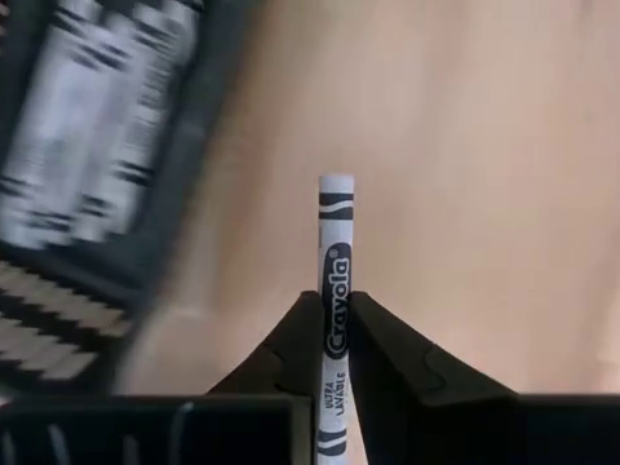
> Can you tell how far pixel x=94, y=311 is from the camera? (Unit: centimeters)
It's 13.8 cm away.
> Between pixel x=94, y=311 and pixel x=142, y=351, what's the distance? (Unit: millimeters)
Approximately 27 mm.
